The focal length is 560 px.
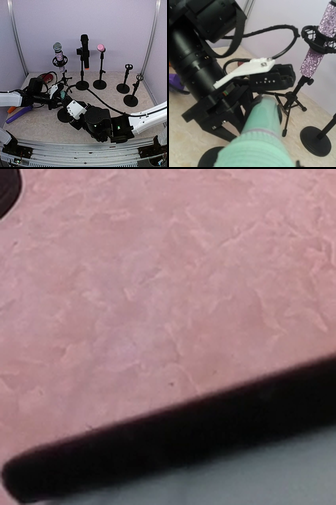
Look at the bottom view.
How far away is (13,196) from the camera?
401 mm

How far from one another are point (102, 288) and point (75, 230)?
62mm

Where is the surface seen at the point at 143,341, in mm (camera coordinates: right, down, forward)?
(-14, 2, 312)

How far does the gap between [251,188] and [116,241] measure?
0.358ft

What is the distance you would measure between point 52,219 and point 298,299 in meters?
0.182

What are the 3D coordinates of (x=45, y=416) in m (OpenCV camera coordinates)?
(-0.064, 0.040, 0.283)

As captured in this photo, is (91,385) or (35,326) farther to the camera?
(35,326)

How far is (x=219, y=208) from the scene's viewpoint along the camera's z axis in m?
0.385

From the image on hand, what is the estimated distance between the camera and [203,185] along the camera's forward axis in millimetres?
404

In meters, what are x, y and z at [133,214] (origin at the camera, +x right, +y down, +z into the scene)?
(-0.025, -0.085, 0.385)

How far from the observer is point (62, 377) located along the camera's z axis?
0.979 ft

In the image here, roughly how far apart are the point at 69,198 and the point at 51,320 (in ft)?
0.393

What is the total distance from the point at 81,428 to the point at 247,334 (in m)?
0.105

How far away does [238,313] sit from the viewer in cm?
32.0

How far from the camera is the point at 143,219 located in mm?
381

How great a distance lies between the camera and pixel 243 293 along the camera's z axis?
0.331m

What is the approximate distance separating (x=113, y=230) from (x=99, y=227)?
0.44 inches

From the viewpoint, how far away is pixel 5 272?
35.5cm

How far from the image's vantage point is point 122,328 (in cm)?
31.8
